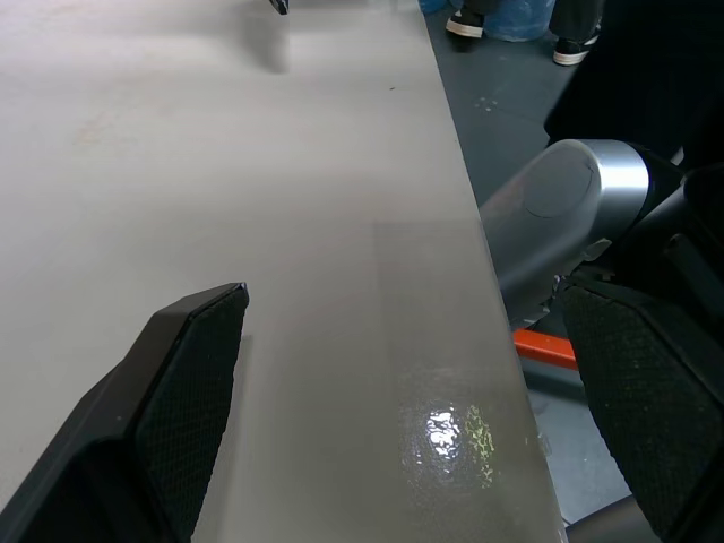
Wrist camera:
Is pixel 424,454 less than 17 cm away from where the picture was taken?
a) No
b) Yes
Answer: b
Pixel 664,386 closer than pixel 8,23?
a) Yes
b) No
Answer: a
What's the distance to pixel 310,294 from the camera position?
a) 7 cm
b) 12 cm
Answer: b
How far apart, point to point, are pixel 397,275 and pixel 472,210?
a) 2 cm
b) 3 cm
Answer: b
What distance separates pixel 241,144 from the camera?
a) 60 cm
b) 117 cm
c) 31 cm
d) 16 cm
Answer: d
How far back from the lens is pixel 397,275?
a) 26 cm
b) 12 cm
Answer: b
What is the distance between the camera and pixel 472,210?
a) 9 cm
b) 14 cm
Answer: b
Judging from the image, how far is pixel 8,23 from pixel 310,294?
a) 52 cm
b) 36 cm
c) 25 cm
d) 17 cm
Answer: c
